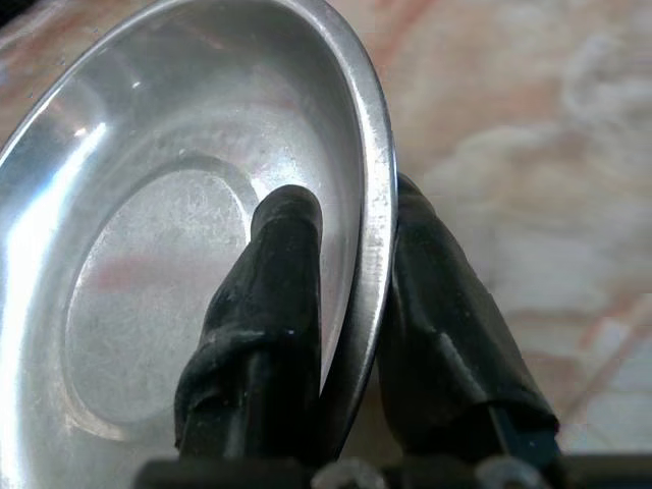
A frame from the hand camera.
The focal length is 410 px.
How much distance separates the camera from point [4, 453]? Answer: 5.3 inches.
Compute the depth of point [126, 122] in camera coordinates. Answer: 6.8 inches.
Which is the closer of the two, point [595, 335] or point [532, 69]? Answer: Point [595, 335].
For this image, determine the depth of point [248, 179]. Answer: 5.4 inches.
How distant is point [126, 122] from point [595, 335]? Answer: 7.2 inches.
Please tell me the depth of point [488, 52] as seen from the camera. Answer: 6.3 inches.
